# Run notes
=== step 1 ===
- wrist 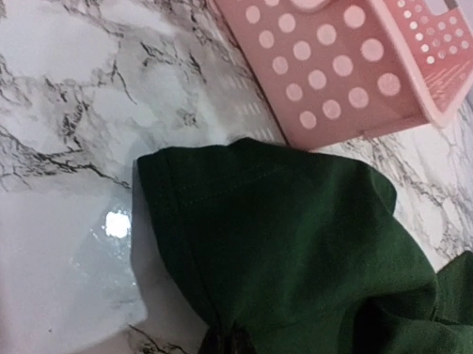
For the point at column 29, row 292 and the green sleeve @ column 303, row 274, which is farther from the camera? The green sleeve @ column 303, row 274.
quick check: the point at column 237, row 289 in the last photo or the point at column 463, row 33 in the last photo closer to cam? The point at column 237, row 289 in the last photo.
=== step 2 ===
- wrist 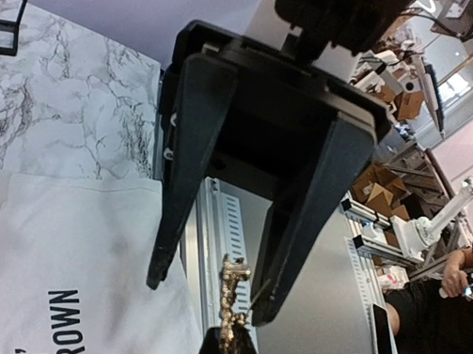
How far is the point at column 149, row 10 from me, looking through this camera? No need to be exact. 56 cm.
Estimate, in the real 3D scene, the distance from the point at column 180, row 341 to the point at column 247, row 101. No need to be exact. 30 cm.
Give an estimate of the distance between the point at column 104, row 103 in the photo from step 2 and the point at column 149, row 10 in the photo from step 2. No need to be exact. 24 cm.
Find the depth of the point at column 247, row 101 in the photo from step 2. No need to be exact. 12 cm.
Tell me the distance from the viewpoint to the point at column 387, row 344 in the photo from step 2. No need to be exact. 59 cm.
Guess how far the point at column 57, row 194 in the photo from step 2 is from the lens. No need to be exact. 32 cm.
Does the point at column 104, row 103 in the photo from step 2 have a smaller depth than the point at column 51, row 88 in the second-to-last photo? No.
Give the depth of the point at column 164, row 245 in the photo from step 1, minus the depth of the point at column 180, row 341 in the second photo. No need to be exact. -21 cm.
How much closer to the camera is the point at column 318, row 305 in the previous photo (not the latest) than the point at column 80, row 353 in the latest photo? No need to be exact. 13 cm.
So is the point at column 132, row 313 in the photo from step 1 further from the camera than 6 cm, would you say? Yes.
